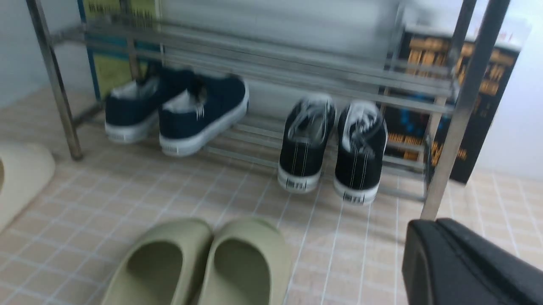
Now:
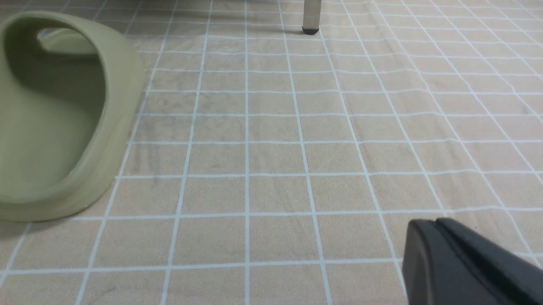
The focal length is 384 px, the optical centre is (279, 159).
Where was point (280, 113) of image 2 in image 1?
out of view
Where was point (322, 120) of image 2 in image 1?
out of view
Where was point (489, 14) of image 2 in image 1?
out of view
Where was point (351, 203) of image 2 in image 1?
out of view
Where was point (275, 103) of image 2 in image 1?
out of view
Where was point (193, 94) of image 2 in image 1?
[319, 297]
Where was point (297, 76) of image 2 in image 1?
[401, 294]
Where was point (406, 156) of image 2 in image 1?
out of view
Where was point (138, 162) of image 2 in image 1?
out of view
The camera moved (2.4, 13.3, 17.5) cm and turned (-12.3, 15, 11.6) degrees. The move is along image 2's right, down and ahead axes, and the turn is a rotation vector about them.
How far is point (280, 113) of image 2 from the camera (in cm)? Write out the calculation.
In image 1: out of view, so can't triangulate
Estimated depth ~ 36.7 cm
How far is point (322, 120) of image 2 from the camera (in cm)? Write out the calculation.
In image 1: out of view, so can't triangulate
Estimated depth ~ 36.3 cm
